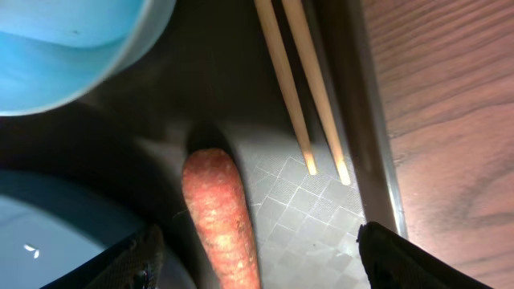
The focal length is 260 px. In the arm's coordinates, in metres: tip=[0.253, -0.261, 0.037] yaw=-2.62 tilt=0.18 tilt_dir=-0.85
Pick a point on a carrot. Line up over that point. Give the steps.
Carrot: pixel (211, 180)
Going straight down, the gripper lands at: (260, 186)
Offset right in the image ≈ -0.021 m
Offset up in the image ≈ 0.011 m
Image right, in the arm's axes = (cos(yaw), sin(yaw)) = (cos(-2.62), sin(-2.62)) = (-0.867, -0.498)
Image up, in the arm's axes = (-sin(yaw), cos(yaw)) = (0.498, -0.867)
Move = offset right × image right + offset up × image up = -0.021 × (-0.867, -0.498) + 0.011 × (0.498, -0.867) = (0.024, 0.001) m
Target = tip + move = (0.253, -0.261) + (0.024, 0.001) = (0.277, -0.260) m
Distance to move = √(0.024² + 0.001²) = 0.024 m
Lined up before moving (within 0.02 m)? 0.024 ≥ 0.02, so no
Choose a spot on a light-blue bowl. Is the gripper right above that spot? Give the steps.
Light-blue bowl: pixel (54, 65)
Going straight down, the gripper lands at: (260, 186)
Offset right in the image ≈ -0.086 m
Offset up in the image ≈ 0.060 m
Image right, in the arm's axes = (cos(yaw), sin(yaw)) = (cos(-2.62), sin(-2.62)) = (-0.867, -0.498)
Image up, in the arm's axes = (-sin(yaw), cos(yaw)) = (0.498, -0.867)
Move = offset right × image right + offset up × image up = -0.086 × (-0.867, -0.498) + 0.060 × (0.498, -0.867) = (0.104, -0.009) m
Target = tip + move = (0.253, -0.261) + (0.104, -0.009) = (0.357, -0.270) m
Distance to move = √(0.104² + (-0.009)²) = 0.104 m
Lined up (within 0.02 m)? 0.104 ≥ 0.02, so no
